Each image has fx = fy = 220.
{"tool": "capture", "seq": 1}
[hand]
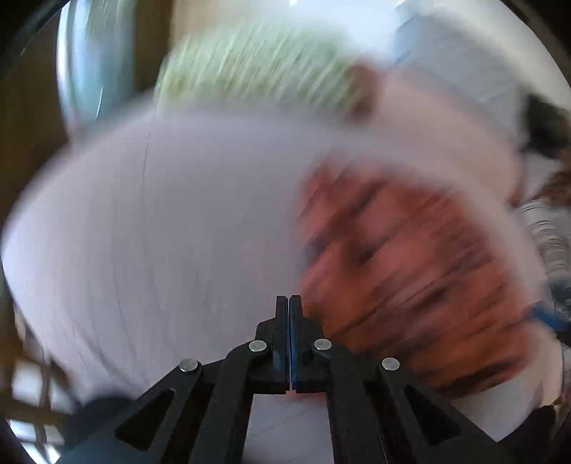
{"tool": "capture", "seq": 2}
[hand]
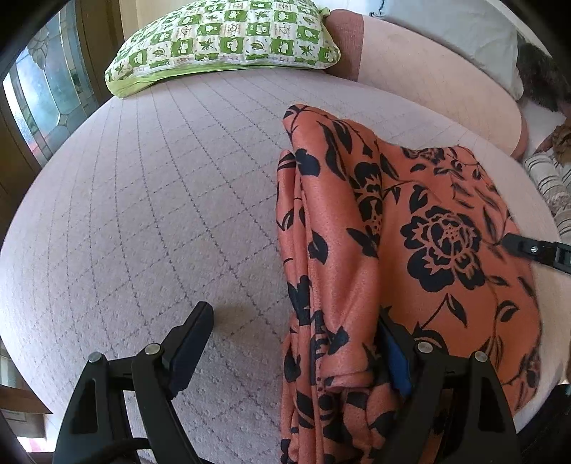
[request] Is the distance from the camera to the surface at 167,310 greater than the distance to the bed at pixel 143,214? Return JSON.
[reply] {"answer": false}
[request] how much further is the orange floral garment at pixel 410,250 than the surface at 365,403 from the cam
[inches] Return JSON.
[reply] {"answer_in": 2.2}
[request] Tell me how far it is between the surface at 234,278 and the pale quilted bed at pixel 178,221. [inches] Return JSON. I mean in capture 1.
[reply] {"answer_in": 3.5}
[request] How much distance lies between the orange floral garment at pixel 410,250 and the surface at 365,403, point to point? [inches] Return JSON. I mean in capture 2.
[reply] {"answer_in": 3.8}
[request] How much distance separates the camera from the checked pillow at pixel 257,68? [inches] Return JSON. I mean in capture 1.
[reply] {"answer_in": 15.6}
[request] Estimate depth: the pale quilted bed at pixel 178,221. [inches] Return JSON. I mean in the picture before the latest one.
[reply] {"answer_in": 8.2}
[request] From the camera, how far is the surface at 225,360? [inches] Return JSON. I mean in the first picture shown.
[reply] {"answer_in": 2.8}
